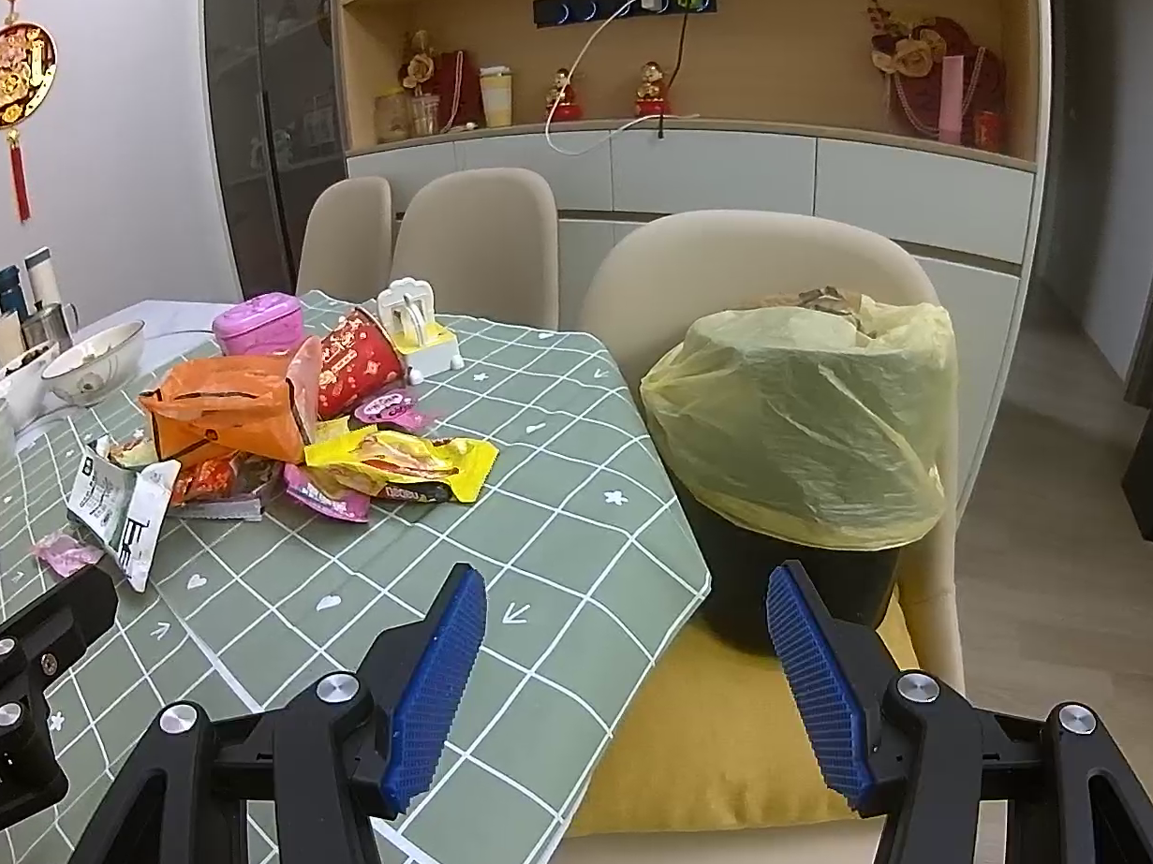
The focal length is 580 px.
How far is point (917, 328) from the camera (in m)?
0.391
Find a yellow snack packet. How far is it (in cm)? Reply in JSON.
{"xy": [392, 465], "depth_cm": 35.3}
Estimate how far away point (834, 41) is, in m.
1.029
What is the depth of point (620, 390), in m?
0.480
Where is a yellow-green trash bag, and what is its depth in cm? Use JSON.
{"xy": [804, 423], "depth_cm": 38.1}
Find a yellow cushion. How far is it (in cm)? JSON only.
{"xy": [710, 749], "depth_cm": 42.1}
